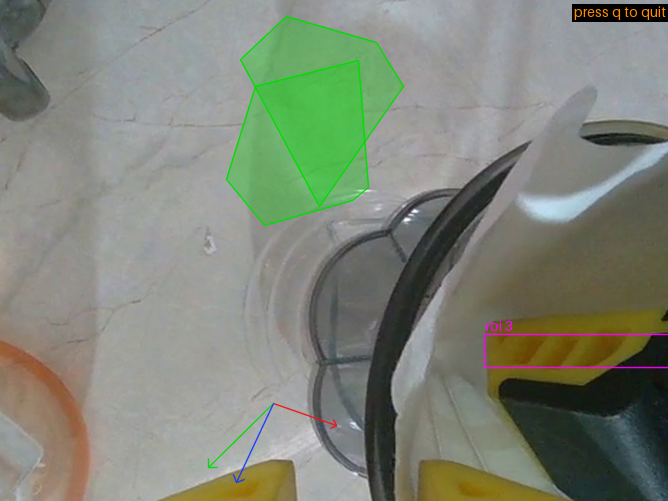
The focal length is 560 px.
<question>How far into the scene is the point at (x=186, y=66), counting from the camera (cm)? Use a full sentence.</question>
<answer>In camera coordinates, the point at (x=186, y=66) has a depth of 24.5 centimetres.</answer>
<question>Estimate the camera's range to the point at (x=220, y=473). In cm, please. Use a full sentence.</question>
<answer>Seen from the camera, the point at (x=220, y=473) lies at a depth of 24.9 centimetres.</answer>
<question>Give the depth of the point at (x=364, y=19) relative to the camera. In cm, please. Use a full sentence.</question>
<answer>The picture puts the point at (x=364, y=19) at a depth of 26.7 centimetres.</answer>
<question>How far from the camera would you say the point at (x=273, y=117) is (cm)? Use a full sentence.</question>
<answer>The depth at the point at (x=273, y=117) is 25.5 centimetres.</answer>
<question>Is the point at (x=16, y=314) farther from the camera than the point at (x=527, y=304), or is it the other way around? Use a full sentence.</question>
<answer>Checking the point at (x=16, y=314) against the point at (x=527, y=304), the farther from the camera turns out to be the point at (x=16, y=314).</answer>
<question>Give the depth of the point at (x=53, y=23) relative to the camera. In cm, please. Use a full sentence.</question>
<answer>From the viewpoint of this photo, the point at (x=53, y=23) is 23.1 centimetres away.</answer>
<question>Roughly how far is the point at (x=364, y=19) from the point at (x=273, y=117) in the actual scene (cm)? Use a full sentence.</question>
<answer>The estimated distance from the point at (x=273, y=117) to the point at (x=364, y=19) is 6.5 centimetres.</answer>
